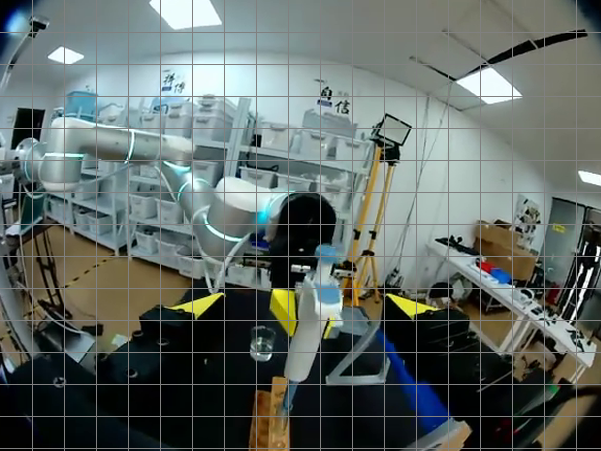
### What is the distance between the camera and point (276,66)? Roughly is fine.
It's roughly 2.0 m from the lens.

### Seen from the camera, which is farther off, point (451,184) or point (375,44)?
Point (451,184), it's more distant.

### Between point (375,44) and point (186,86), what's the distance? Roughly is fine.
approx 2.2 m

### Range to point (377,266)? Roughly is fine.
Point (377,266) sits about 2.6 m away.

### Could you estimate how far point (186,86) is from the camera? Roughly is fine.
About 2.0 m.

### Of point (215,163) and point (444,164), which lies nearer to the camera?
Should be point (215,163).

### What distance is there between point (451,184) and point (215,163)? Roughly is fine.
Estimated: 2.8 m.

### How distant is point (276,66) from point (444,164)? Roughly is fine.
approx 2.4 m

